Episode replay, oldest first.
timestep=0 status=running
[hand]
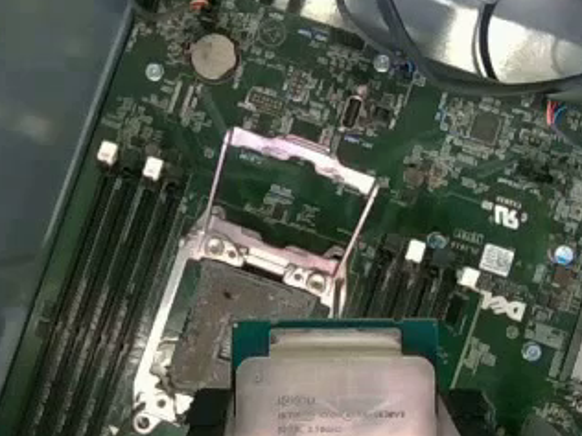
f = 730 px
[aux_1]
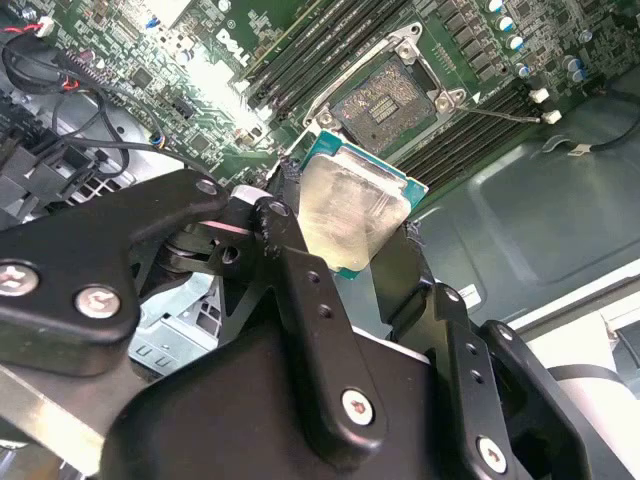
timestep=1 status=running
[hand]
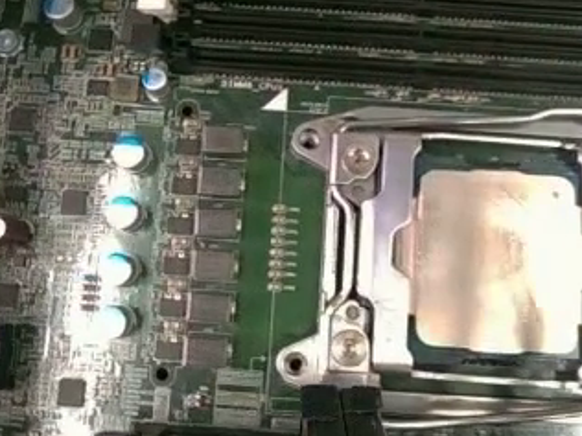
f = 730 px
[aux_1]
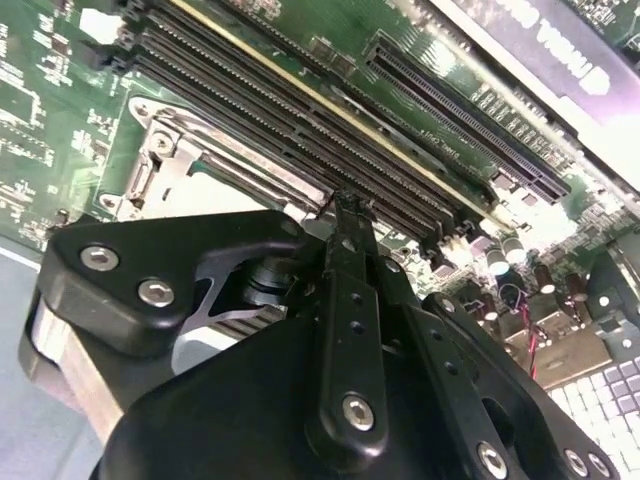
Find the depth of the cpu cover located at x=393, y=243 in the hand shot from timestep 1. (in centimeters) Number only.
17.9

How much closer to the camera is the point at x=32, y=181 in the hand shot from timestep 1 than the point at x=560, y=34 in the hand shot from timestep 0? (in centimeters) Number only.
14.2

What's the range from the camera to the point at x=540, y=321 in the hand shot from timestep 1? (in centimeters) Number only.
17.6

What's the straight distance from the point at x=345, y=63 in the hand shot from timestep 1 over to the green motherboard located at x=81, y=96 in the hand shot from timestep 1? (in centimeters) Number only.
6.9

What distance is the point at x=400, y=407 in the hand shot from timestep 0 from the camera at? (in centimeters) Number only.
15.8

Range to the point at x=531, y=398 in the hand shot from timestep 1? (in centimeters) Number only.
18.1

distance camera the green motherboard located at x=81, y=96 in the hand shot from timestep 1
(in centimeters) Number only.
18.9

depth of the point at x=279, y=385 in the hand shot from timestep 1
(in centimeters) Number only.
18.1

